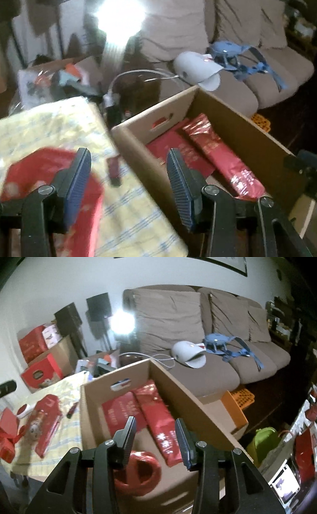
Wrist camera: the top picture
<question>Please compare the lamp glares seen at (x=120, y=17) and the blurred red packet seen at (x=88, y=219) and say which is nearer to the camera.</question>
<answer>the blurred red packet</answer>
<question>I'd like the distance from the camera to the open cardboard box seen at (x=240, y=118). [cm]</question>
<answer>41.1 cm</answer>
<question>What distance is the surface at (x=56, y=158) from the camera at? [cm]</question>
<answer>26.4 cm</answer>
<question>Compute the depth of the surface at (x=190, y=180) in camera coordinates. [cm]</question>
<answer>9.6 cm</answer>
